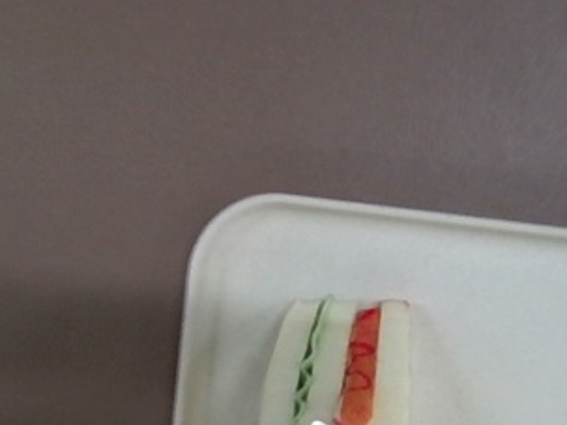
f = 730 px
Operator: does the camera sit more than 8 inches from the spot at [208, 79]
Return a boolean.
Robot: True
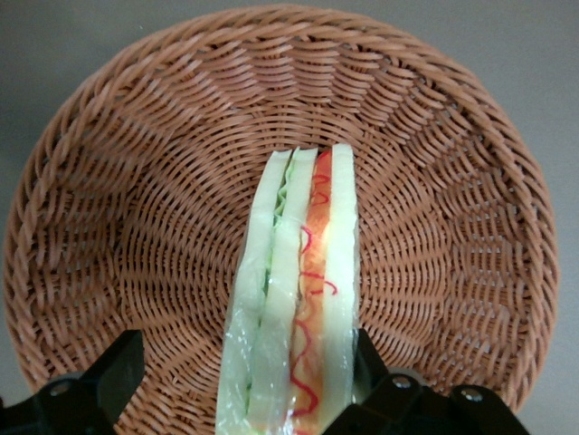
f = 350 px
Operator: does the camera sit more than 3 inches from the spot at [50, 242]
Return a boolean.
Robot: True
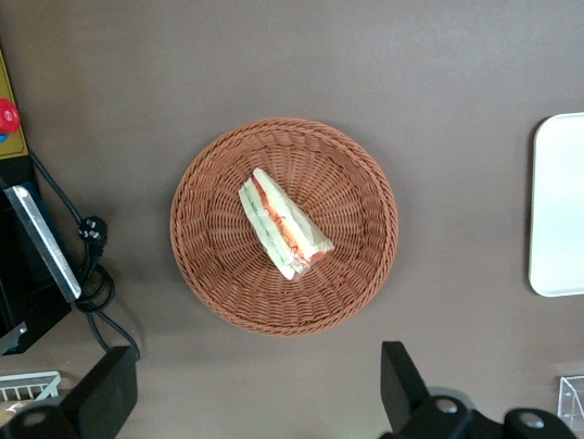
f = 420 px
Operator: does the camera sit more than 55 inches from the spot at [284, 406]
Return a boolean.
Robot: False
